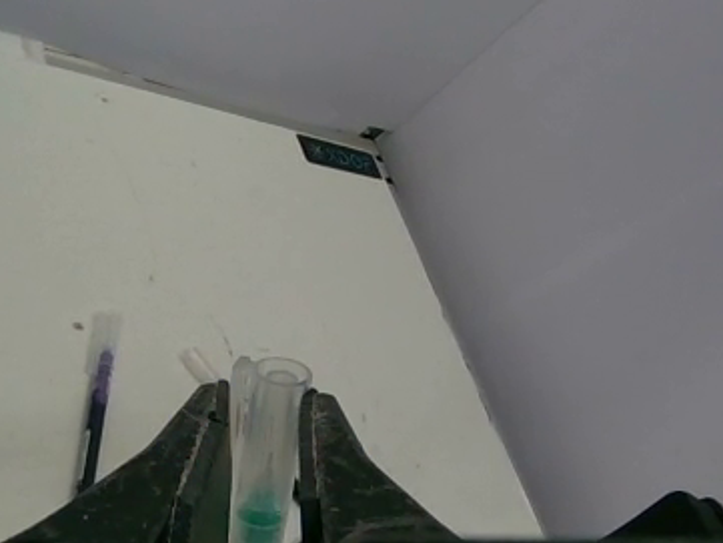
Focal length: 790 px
The camera depth at the spot at pixel (103, 385) is 45 cm.
From the lens, the spot at pixel (599, 13) is about 75 cm away.
The spot at pixel (291, 225) appears at a camera distance of 67 cm.
The photo places the spot at pixel (419, 279) at a depth of 76 cm.
